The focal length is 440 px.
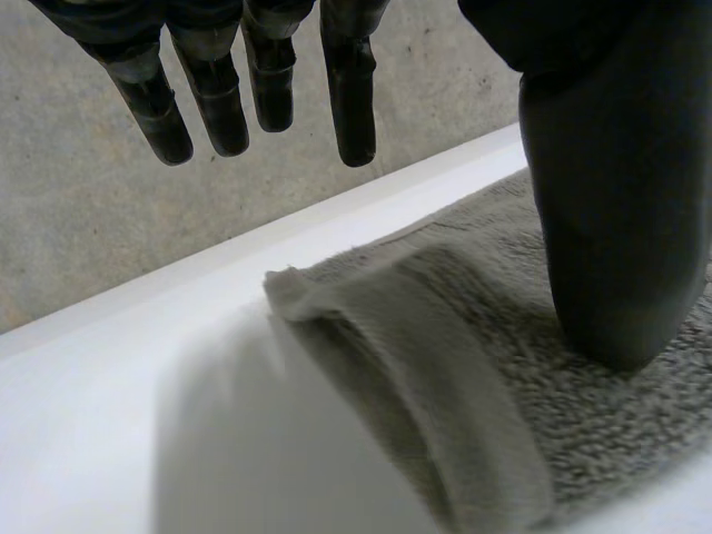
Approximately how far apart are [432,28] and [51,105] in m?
0.488

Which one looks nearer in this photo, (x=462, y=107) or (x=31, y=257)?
(x=31, y=257)

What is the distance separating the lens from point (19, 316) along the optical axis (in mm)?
484

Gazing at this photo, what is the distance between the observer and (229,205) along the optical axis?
55.1 centimetres

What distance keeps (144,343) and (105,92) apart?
0.306 m

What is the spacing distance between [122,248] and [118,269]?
0.026m

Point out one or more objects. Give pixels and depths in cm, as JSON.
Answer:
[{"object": "bare table", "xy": [135, 423], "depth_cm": 25.1}]

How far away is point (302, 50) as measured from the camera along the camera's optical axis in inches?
21.67

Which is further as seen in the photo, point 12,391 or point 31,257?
point 31,257

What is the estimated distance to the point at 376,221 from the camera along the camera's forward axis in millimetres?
433

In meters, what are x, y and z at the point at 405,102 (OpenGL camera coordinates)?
(0.069, 0.239, -0.620)

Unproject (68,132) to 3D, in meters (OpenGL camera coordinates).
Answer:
(-0.314, 0.150, -0.470)

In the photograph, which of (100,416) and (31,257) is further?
(31,257)

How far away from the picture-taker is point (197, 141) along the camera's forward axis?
521 millimetres

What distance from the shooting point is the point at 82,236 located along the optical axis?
1.620ft

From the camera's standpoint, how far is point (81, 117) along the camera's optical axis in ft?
1.549

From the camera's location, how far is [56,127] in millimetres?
465

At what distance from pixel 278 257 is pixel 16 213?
0.296m
